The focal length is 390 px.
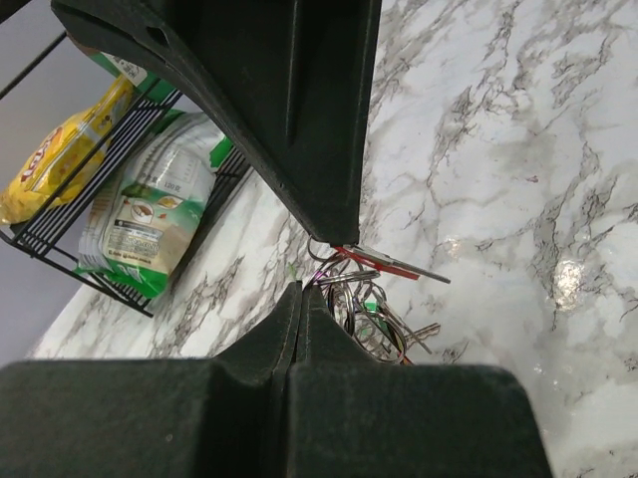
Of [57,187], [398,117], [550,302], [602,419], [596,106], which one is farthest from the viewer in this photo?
[398,117]

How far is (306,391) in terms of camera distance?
0.109ft

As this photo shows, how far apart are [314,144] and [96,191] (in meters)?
0.38

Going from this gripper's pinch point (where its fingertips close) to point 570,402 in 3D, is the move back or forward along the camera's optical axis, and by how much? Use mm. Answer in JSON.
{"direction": "forward", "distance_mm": 69}

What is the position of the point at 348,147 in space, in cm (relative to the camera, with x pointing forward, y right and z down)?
(12.3, 0.8, -3.0)

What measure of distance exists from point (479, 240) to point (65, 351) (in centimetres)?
56.2

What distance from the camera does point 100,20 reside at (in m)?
0.12

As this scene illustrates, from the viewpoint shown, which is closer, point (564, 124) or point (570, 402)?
point (570, 402)

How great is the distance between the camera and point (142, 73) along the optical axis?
423 millimetres

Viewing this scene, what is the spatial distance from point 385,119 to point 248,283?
0.806ft

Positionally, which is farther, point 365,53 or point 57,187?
point 57,187

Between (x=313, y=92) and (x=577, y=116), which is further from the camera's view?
(x=577, y=116)

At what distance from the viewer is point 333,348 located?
8.7cm

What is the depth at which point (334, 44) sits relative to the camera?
119 mm

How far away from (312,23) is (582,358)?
0.23 meters

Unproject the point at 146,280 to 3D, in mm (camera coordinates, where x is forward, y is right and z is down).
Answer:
(429, -194, 40)

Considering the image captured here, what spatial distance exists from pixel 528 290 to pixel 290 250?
0.758ft

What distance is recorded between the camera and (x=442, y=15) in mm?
519

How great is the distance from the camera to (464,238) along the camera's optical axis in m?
0.31

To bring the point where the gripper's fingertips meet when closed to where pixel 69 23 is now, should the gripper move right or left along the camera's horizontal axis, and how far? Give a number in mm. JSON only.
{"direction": "left", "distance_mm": 77}

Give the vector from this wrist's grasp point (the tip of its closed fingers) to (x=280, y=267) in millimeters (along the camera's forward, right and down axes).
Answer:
(259, -36, 6)

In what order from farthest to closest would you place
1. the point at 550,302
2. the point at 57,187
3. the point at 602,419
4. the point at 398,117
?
the point at 398,117 > the point at 57,187 > the point at 550,302 > the point at 602,419

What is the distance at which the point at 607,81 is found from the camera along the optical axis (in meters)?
0.32

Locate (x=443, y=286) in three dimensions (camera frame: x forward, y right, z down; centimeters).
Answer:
(30.0, 9.3, 3.3)

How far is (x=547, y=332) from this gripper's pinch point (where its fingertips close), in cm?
18.1

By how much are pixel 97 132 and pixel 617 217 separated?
47.0cm

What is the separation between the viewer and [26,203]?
42.7 centimetres
